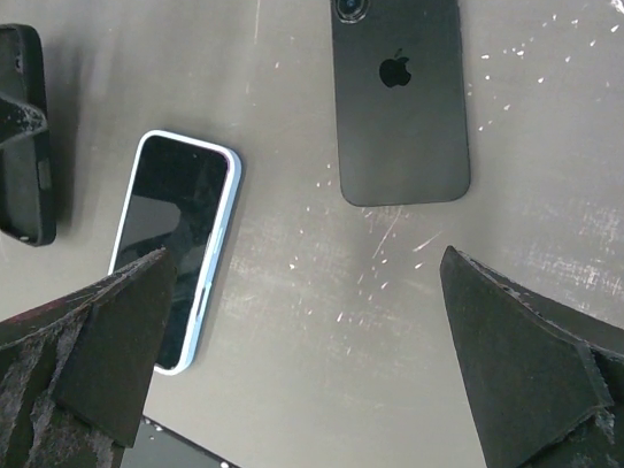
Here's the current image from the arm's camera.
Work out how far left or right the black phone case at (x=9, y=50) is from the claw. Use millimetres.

201 millimetres left.

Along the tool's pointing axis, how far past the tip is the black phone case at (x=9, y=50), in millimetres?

185 millimetres.

